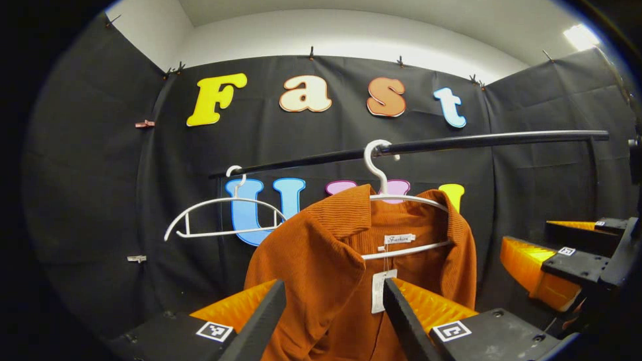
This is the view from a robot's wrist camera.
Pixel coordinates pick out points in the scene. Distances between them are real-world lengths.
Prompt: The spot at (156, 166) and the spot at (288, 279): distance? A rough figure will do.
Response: Roughly 95 cm

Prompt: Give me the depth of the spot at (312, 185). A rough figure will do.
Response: Roughly 84 cm

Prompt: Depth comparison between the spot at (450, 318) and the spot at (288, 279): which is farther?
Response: The spot at (288, 279)

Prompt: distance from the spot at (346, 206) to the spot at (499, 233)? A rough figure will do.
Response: Roughly 109 cm

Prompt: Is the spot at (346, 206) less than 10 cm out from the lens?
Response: No

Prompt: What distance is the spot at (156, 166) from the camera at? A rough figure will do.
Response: Roughly 78 cm

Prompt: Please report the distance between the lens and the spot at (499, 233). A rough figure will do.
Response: Roughly 79 cm

